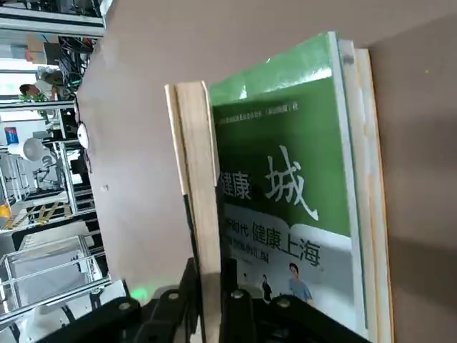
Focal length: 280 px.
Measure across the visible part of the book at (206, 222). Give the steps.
True size ≈ 10.5 cm
Edge pixels: (185, 83), (220, 310)
Size in the image = √((220 − 185)² + (310 − 83)²) = 230 px
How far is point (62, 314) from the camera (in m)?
1.128
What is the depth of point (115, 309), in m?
0.100
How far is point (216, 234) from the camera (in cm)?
12.6
